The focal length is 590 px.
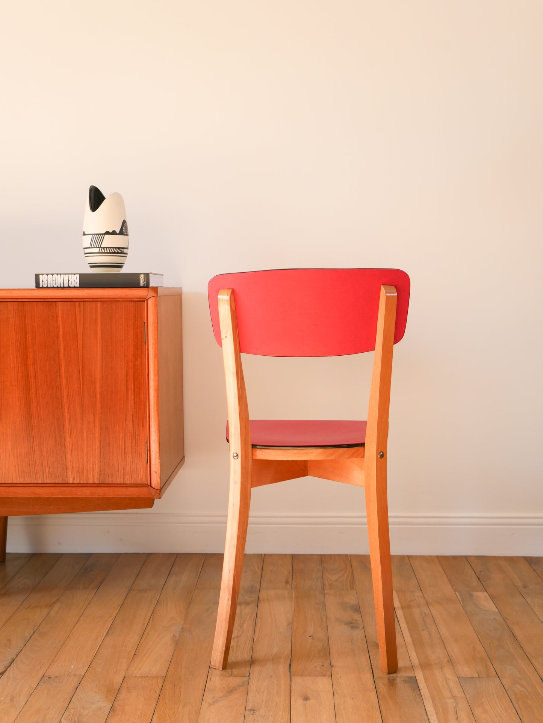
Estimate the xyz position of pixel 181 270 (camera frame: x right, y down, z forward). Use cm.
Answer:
(-30, -30, 195)

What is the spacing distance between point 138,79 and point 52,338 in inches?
35.8

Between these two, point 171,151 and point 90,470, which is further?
point 171,151

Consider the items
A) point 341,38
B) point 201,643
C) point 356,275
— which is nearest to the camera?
point 356,275

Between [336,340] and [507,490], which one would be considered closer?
[336,340]

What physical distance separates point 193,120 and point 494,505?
161cm

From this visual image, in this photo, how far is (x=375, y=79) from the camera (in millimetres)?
1861

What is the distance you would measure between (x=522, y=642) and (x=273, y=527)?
832mm

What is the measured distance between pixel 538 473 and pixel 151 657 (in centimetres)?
136

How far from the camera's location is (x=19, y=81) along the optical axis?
1907 mm

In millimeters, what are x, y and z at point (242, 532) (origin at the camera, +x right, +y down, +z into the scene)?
(-67, 394, 1362)

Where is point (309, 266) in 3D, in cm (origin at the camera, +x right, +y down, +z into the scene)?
(12, -31, 194)

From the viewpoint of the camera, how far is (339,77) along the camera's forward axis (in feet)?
6.12

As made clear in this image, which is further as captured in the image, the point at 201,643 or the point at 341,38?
the point at 341,38

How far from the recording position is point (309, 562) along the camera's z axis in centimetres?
193

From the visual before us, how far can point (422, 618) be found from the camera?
5.18ft

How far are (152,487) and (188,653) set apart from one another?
42cm

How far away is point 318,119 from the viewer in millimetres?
1884

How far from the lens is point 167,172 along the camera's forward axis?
6.31 ft

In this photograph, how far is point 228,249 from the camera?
76.4 inches

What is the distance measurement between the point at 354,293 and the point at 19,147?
1.34m

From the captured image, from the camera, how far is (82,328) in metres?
1.58

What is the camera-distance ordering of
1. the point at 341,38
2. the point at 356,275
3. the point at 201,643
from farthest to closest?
1. the point at 341,38
2. the point at 201,643
3. the point at 356,275
